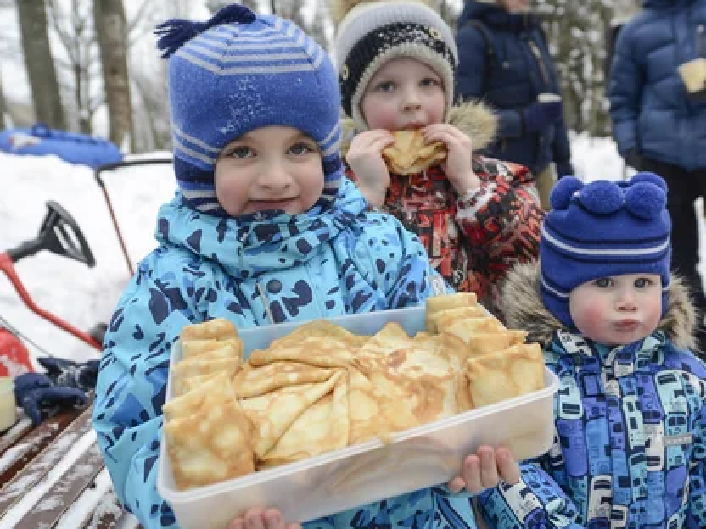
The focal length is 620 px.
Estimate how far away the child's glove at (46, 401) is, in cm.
241.0
